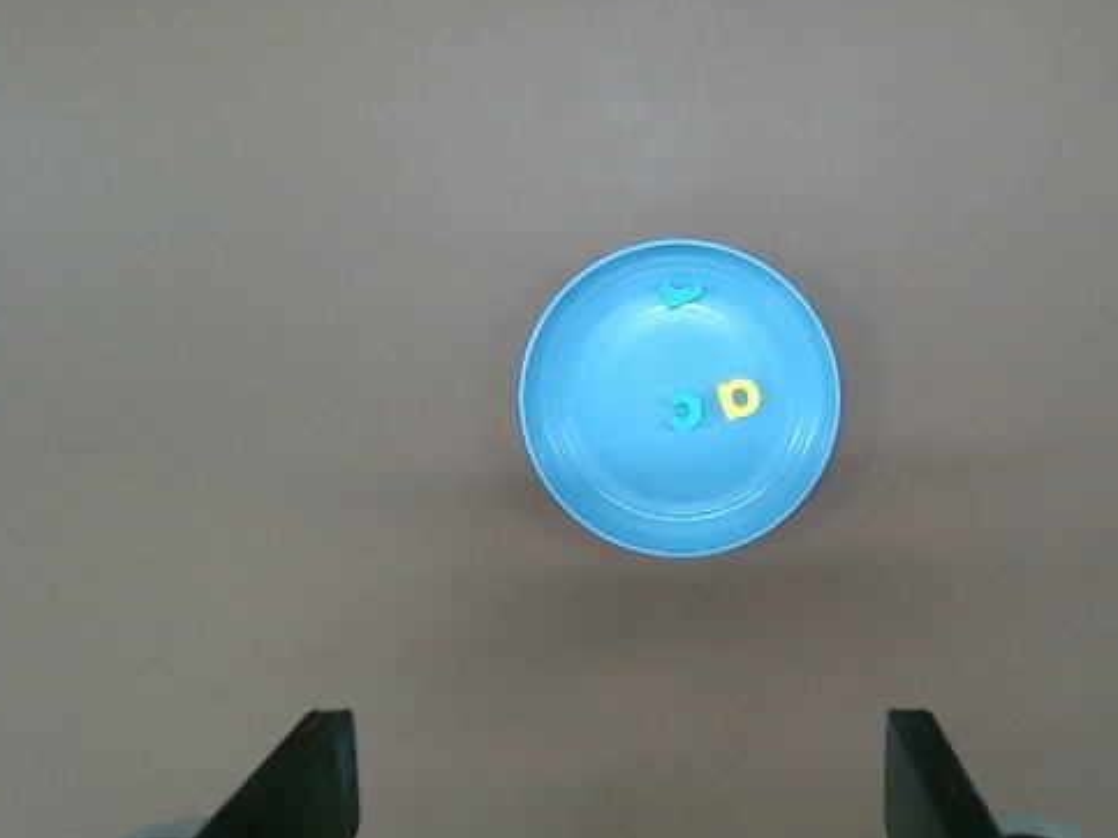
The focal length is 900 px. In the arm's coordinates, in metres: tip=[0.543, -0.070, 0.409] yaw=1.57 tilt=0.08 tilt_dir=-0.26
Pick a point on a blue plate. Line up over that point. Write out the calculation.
Blue plate: pixel (681, 366)
Where the gripper would land: (677, 383)
Gap right in the picture ≈ 0.003 m
Gap up in the picture ≈ 0.011 m
Picture right, in the arm's axes = (cos(yaw), sin(yaw)) = (cos(1.57), sin(1.57)) = (0.001, 1.000)
Picture up, in the arm's axes = (-sin(yaw), cos(yaw)) = (-1.000, 0.001)
Move = gap right · picture right + gap up · picture up = 0.003 · (0.001, 1.000) + 0.011 · (-1.000, 0.001) = (-0.011, 0.003) m
Target = tip + move = (0.543, -0.070) + (-0.011, 0.003) = (0.532, -0.067) m
Length of the move = √((-0.011)² + 0.003²) = 0.011 m
Lined up already (within 0.02 m)? 0.011 < 0.02, so yes
